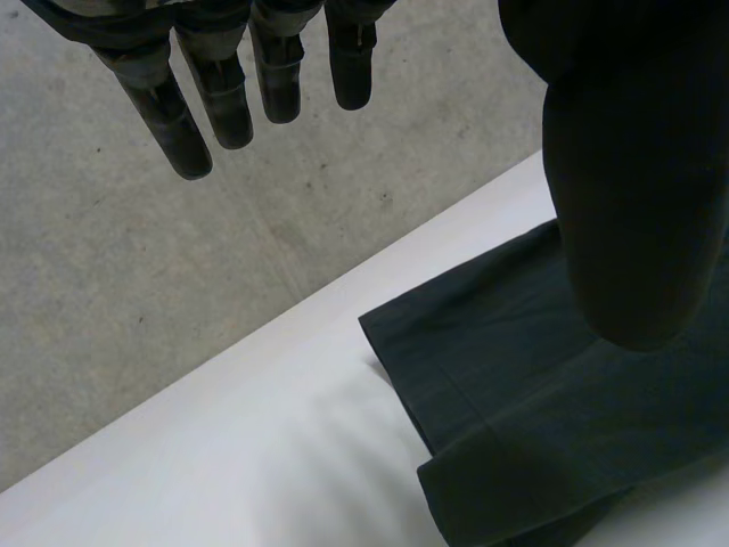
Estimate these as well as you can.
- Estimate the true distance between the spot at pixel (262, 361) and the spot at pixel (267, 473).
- 223 mm
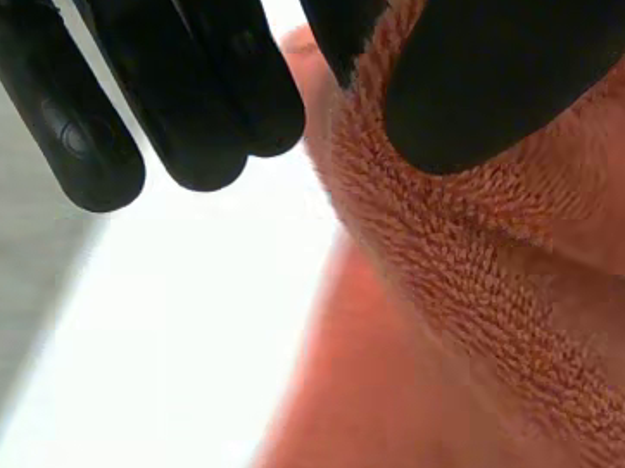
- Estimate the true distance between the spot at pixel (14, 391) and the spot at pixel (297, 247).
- 386 mm
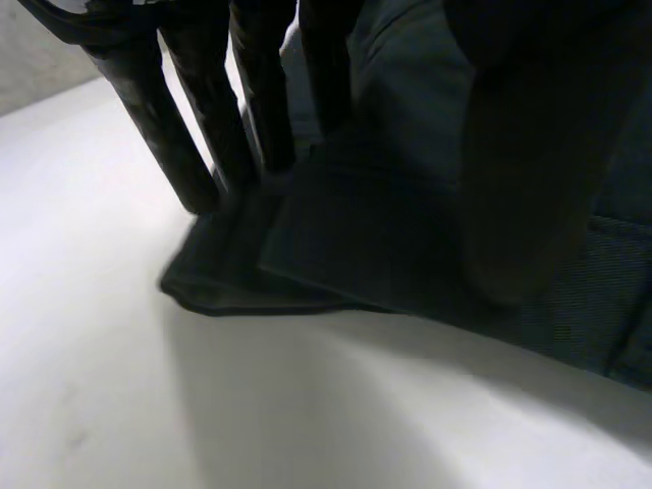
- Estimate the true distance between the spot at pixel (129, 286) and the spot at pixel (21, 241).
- 117 mm
